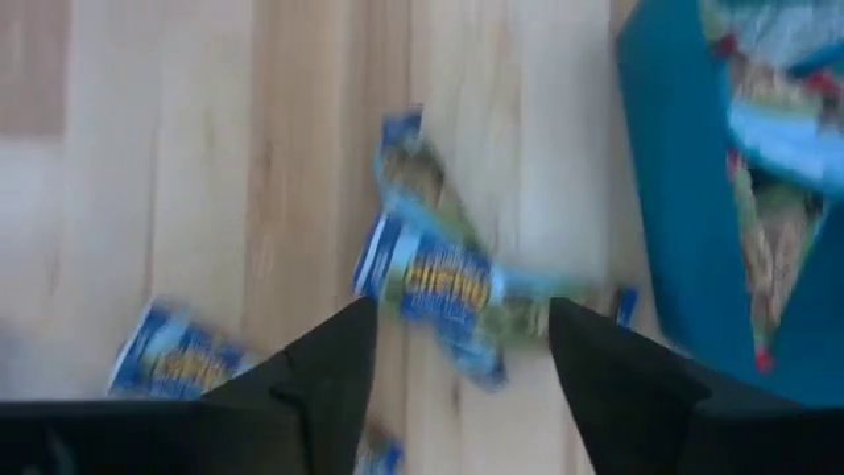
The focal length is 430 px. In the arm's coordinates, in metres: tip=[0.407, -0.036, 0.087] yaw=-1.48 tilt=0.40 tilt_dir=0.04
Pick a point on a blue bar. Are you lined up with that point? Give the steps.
Blue bar: pixel (442, 280)
Spot straight below the gripper: (447, 294)
Gap right in the picture ≈ -0.001 m
Gap up in the picture ≈ 0.006 m
Picture right, in the arm's axes = (cos(yaw), sin(yaw)) = (cos(-1.48), sin(-1.48)) = (0.091, -0.996)
Picture up, in the arm's axes = (-sin(yaw), cos(yaw)) = (0.996, 0.091)
Move = gap right · picture right + gap up · picture up = -0.001 · (0.091, -0.996) + 0.006 · (0.996, 0.091) = (0.006, 0.002) m
Target = tip + move = (0.407, -0.036) + (0.006, 0.002) = (0.413, -0.034) m
Length of the move = √(0.006² + 0.002²) = 0.006 m
Lined up (within 0.02 m)? 0.006 < 0.02, so yes
